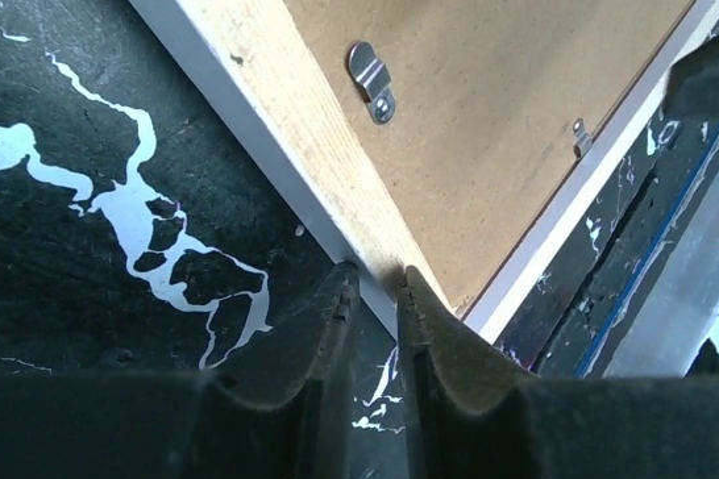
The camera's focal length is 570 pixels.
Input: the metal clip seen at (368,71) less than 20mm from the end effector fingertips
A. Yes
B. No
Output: B. No
